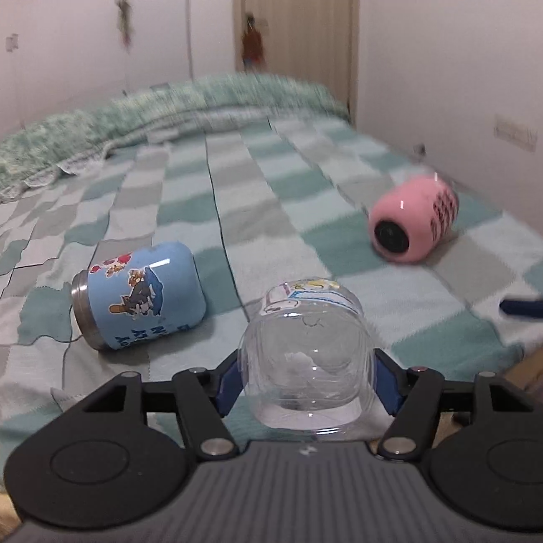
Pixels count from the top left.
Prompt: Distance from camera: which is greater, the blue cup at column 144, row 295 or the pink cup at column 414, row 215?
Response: The pink cup lies farther out.

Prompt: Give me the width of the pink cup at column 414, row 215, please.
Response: About 8 cm.

